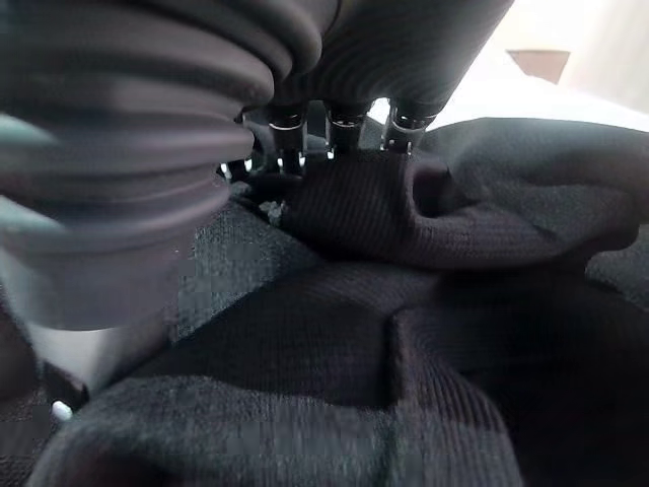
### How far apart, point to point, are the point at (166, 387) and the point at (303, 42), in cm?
7.1

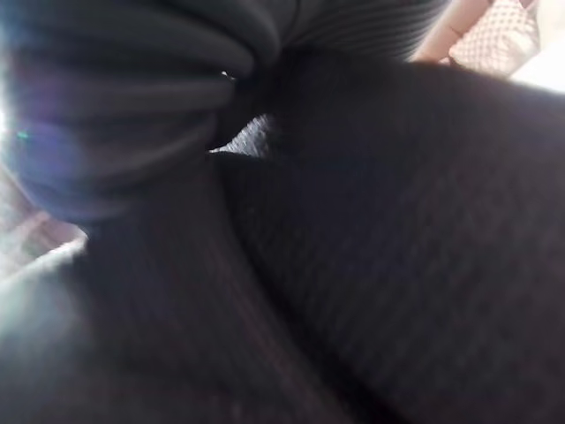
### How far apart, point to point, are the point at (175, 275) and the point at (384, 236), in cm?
5.2

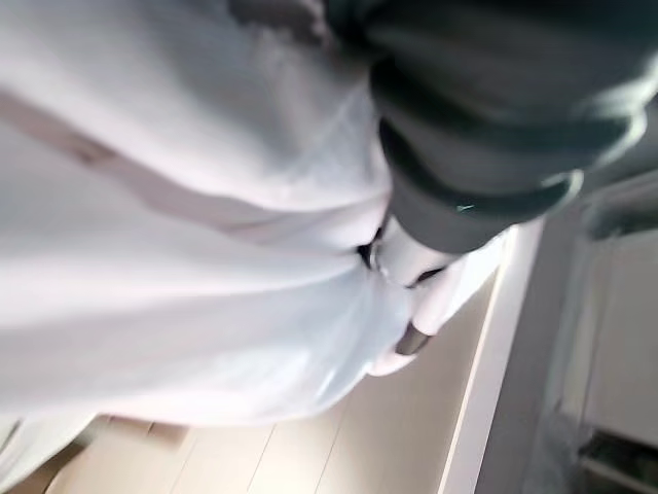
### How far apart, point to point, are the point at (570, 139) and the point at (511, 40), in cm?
4.2

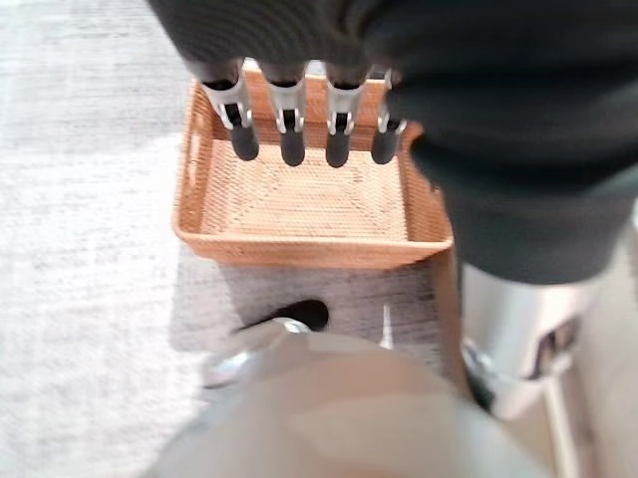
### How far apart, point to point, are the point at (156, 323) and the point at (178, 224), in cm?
27.1

